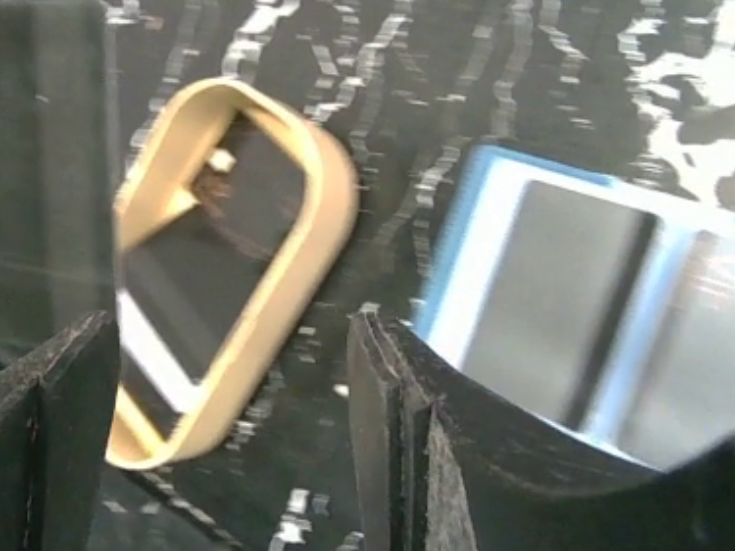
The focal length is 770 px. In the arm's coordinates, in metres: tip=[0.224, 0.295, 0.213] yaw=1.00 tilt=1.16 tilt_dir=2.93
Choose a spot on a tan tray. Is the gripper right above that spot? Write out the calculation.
Tan tray: pixel (191, 124)
Going straight down, the gripper lands at: (540, 343)
Gap right in the picture ≈ -0.158 m
Gap up in the picture ≈ 0.109 m
Picture right, in the arm's axes = (cos(yaw), sin(yaw)) = (cos(1.00), sin(1.00)) = (0.540, 0.841)
Picture up, in the arm's axes = (-sin(yaw), cos(yaw)) = (-0.841, 0.540)
Move = gap right × picture right + gap up × picture up = -0.158 × (0.540, 0.841) + 0.109 × (-0.841, 0.540) = (-0.177, -0.074) m
Goal = tip + move = (0.224, 0.295) + (-0.177, -0.074) = (0.047, 0.221) m
Distance to move = √((-0.177)² + (-0.074)²) = 0.192 m
Lined up (within 0.02 m)? 0.192 ≥ 0.02, so no
